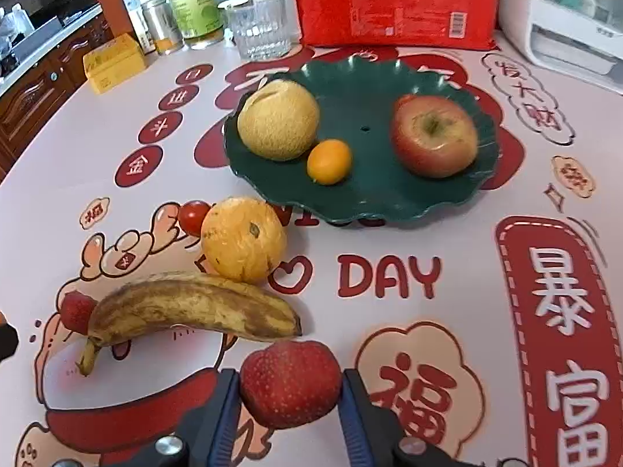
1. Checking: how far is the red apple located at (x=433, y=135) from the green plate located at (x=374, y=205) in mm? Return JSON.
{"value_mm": 68}
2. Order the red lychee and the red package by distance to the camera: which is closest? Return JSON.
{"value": "red lychee"}
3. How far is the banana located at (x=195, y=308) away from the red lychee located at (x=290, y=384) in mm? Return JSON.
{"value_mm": 110}
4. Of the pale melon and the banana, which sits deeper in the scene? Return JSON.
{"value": "pale melon"}
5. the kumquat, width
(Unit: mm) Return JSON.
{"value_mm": 34}
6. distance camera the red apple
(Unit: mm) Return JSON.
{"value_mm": 216}
